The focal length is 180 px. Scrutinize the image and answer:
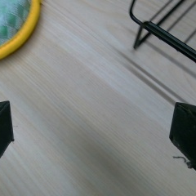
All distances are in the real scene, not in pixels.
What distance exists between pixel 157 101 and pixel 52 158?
113 millimetres

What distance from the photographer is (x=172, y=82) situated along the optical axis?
0.612ft

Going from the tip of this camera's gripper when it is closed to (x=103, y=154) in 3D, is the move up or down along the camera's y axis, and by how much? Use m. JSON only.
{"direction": "down", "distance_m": 0.045}

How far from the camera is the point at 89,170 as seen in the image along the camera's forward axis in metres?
0.159

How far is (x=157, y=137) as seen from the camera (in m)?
0.170

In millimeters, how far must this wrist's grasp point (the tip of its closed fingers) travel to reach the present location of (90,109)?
63

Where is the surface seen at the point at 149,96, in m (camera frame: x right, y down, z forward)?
(0.050, -0.001, 0.181)

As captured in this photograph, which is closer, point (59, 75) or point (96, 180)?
point (96, 180)

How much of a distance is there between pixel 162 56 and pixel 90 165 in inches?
5.19

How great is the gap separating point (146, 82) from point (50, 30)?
12.3 centimetres

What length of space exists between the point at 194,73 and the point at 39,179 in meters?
0.180

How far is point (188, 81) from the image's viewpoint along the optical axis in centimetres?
18.7

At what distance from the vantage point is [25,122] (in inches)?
6.67

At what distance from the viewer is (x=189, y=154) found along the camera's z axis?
0.086 meters

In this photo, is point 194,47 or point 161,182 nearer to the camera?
point 161,182

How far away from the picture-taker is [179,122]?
0.093 meters

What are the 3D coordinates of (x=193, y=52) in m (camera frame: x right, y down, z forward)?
(0.073, -0.035, 0.146)

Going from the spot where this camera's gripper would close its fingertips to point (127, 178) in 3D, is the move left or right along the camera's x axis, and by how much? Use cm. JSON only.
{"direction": "right", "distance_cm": 3.0}

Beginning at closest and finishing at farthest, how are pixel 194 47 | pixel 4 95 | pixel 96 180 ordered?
pixel 96 180 → pixel 4 95 → pixel 194 47

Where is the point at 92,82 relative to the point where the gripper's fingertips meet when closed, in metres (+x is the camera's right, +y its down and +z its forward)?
(0.000, -0.022, 0.071)

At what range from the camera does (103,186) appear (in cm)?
15.6

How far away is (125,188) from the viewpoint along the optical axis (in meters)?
0.156

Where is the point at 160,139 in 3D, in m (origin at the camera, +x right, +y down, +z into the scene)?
(0.056, 0.037, 0.169)

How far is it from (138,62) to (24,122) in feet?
0.434

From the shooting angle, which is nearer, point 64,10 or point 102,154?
point 102,154

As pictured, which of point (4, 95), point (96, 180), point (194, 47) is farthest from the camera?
point (194, 47)

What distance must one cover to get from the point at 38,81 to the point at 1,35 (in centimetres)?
5.9
